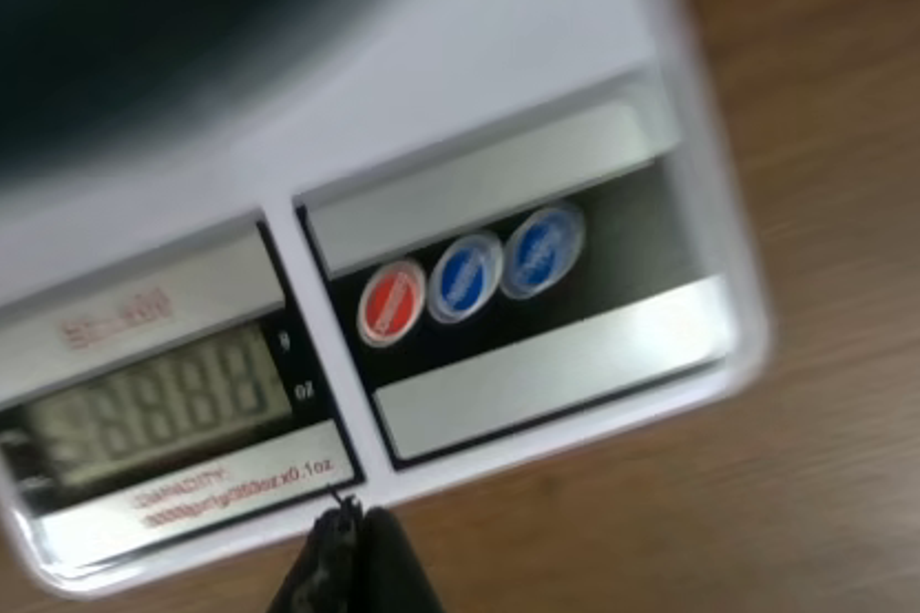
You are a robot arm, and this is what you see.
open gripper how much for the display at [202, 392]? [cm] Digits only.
2.0
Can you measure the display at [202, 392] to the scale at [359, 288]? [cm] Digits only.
3.7
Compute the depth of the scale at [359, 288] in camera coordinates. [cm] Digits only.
13.3
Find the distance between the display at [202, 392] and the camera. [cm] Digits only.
13.8
